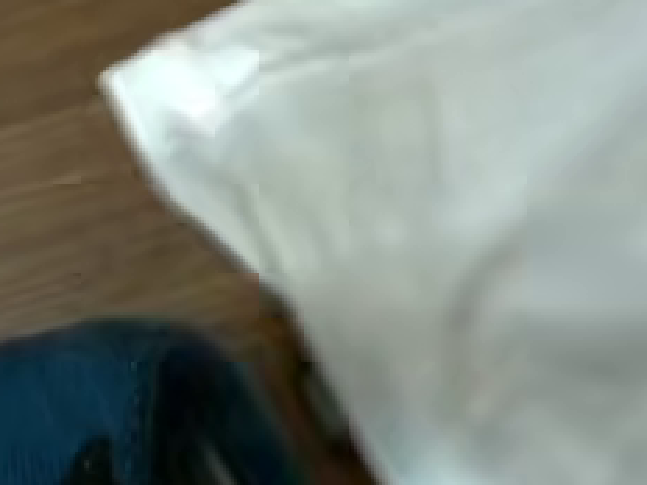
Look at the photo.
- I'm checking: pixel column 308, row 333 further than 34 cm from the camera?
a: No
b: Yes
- a
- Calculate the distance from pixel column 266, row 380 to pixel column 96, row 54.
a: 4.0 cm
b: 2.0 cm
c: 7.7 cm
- c
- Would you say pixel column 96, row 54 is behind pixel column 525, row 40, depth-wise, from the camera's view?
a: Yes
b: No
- a
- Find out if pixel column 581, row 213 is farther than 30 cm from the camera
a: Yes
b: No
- b
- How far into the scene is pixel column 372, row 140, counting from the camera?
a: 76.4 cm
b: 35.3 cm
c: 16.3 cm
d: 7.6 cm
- c
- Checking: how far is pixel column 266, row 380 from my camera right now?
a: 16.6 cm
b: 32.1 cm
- a
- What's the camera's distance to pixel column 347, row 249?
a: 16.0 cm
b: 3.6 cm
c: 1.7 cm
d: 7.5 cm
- a
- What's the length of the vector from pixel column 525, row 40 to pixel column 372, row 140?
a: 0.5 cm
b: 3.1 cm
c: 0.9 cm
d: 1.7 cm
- b
